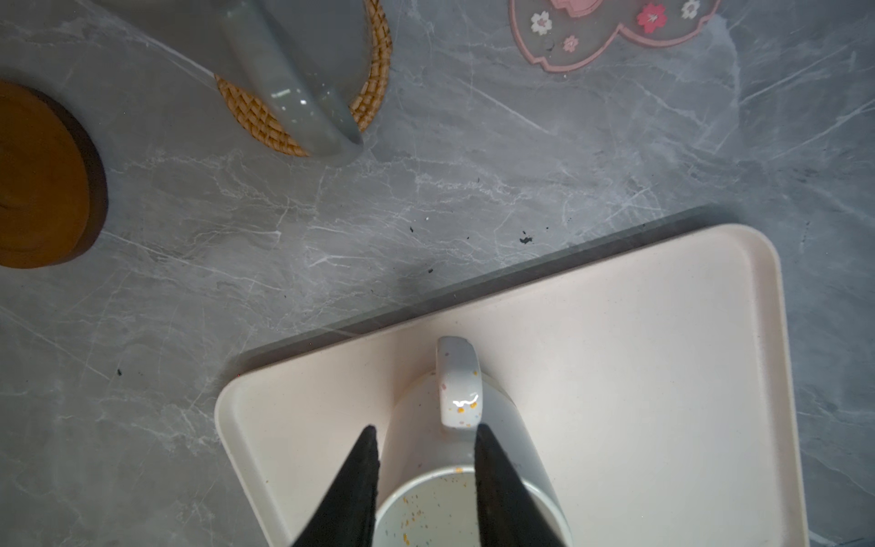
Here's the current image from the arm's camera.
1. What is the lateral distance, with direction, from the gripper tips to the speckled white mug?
0.2 inches to the left.
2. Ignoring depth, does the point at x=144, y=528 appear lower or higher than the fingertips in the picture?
Lower.
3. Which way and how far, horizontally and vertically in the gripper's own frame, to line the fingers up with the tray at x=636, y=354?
5.8 inches to the right, 2.2 inches down.
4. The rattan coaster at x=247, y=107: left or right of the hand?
Left.
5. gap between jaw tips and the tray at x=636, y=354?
Roughly 7.3 inches.
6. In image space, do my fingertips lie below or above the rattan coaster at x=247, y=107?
Below.
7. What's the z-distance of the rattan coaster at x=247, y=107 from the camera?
Roughly 7.4 inches.
